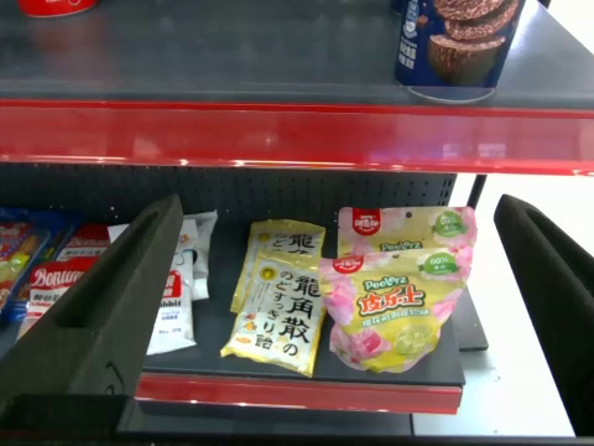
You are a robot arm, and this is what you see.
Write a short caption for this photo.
A gripper faces a store-style shelf stocked with packaged snacks and sweets.
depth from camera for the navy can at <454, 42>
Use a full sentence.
Along the camera's viewing axis, the navy can at <454, 42> is 8.6 inches out.
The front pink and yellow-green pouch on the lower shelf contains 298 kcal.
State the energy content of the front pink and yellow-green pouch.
The front pink and yellow-green pouch contains 298 kcal.
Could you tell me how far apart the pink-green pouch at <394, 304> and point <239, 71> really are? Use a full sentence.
The actual distance between the pink-green pouch at <394, 304> and point <239, 71> is close to 13.4 inches.
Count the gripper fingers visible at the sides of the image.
Two fingers
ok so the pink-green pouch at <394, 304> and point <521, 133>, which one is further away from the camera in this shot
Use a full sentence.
Of the pink-green pouch at <394, 304> and point <521, 133>, the more remote from the camera is the pink-green pouch at <394, 304>.
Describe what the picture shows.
Two dark gripper fingers frame a dark shelf with red edges, where colourful snack bags and pouches lie on the lower level and a dark blue can stands on the level above.
